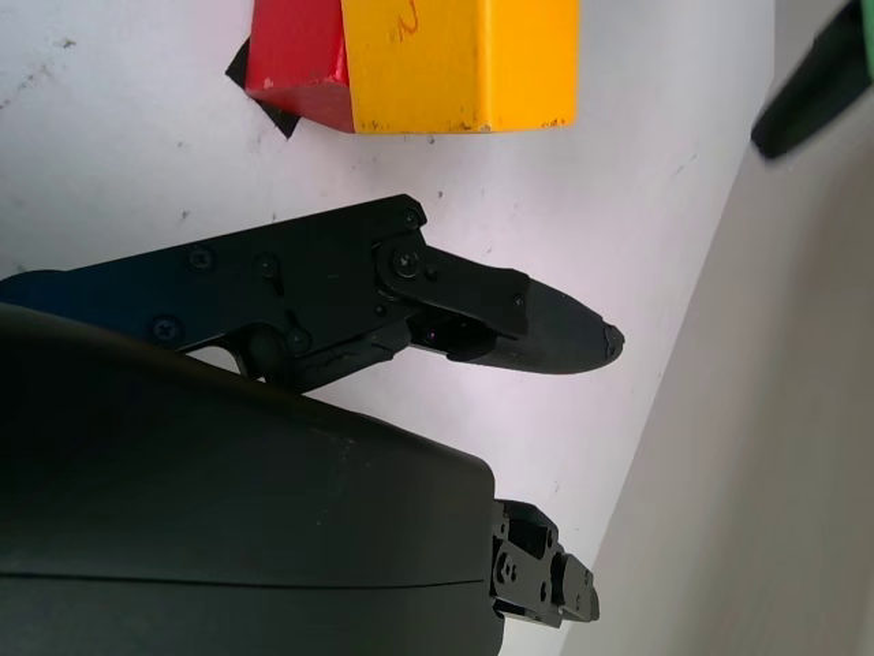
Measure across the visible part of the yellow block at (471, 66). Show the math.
Physical size ≈ 6.1 cm
Edges: (348, 66), (576, 66)
Size in pixels = 576 − 348 = 228 px
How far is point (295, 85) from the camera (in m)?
0.152
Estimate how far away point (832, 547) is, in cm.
72.7
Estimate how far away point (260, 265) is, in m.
0.082
